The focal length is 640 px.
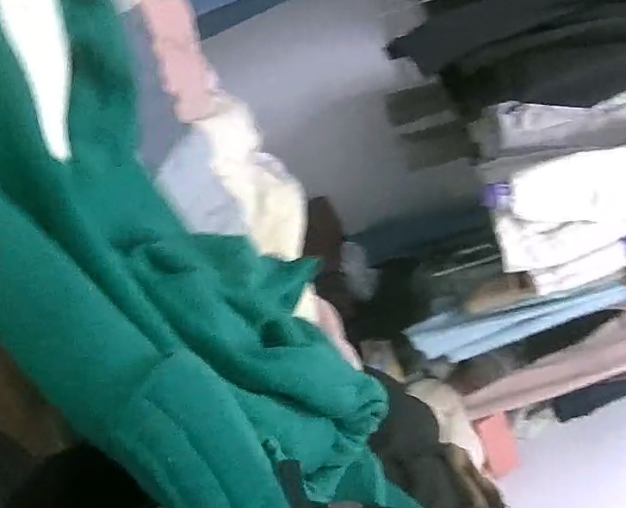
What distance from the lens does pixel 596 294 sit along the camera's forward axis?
6.517ft

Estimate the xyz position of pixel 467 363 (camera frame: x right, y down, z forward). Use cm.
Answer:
(57.7, 39.4, 234.5)

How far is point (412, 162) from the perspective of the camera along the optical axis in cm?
232.5

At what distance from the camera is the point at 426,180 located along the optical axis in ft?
9.461

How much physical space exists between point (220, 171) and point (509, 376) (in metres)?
1.702

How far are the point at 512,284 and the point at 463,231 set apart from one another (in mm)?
683

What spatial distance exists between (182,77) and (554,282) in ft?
4.417

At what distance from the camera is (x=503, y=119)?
6.491 ft

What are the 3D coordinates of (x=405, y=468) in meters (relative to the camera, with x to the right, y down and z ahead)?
(0.166, 0.371, 1.086)

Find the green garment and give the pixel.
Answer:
(89,268)

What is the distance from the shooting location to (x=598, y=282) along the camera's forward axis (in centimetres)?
197.6

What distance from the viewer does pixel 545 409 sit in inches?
99.03

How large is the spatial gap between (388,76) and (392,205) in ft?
2.014

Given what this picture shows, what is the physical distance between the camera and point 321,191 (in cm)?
300.6

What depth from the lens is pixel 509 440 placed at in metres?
2.560
